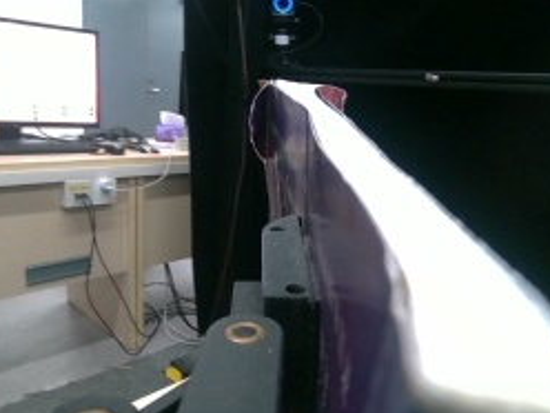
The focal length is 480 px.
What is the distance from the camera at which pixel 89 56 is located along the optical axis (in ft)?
5.99

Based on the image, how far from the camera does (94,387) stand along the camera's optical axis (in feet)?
5.14

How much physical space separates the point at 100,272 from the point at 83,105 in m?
0.66

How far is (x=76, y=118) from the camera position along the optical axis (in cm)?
184.2

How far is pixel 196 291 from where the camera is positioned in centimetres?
163.6

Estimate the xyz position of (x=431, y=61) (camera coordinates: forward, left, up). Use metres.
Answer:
(1.239, -0.396, 0.367)

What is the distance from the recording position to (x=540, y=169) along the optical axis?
1070mm

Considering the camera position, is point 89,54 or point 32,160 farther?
point 89,54

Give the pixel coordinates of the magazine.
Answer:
(353, 296)

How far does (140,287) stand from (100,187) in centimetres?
43.4

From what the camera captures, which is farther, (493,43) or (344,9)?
(344,9)

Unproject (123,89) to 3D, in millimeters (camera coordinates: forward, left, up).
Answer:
(5043, 1584, 1207)

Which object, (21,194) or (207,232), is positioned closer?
(21,194)

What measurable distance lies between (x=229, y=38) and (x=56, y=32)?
704mm

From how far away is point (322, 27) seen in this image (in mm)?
1494

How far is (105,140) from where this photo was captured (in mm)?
1870

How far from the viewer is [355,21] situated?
139.9 cm

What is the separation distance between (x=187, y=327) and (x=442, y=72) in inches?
56.04
